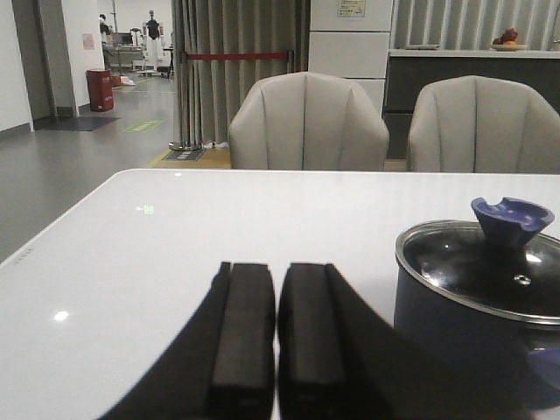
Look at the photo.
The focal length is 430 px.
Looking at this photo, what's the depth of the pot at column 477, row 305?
Somewhere near 12.1 in.
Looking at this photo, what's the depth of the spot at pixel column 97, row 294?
Somewhere near 18.6 in.
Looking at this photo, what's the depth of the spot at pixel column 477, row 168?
Somewhere near 53.4 in.
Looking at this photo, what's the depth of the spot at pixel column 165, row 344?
Somewhere near 15.7 in.
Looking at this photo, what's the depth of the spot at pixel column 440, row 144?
Somewhere near 52.1 in.
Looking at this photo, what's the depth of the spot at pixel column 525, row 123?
Somewhere near 51.0 in.
